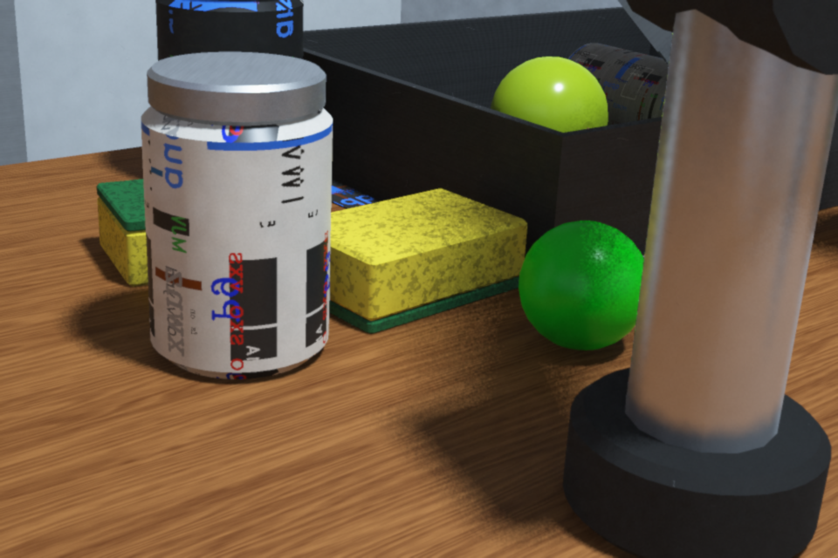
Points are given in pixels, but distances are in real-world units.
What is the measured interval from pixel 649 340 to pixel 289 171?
15.6 cm

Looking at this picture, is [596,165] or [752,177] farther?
[596,165]

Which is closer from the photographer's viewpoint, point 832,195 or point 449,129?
point 449,129

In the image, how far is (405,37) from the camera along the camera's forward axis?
0.84 m

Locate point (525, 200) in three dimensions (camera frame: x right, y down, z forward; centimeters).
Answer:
(5.4, -4.0, 58.2)

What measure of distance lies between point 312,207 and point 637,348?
0.15 m

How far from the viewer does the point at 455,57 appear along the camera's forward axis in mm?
875

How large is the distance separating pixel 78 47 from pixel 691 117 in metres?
1.93

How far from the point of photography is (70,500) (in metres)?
0.38

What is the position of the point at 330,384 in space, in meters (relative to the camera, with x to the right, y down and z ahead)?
(-0.036, 0.043, 0.464)

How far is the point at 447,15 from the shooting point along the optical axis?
4065 mm

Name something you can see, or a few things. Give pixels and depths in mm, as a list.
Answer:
- jar [237,212]: 431 mm
- ball [581,285]: 473 mm

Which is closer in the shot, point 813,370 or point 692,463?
point 692,463

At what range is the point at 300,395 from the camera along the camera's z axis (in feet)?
1.49

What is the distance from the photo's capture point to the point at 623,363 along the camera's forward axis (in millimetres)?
495

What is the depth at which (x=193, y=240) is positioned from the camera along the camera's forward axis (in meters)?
0.44

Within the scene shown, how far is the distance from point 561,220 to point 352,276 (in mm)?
121

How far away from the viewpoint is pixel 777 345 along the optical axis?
1.140 ft
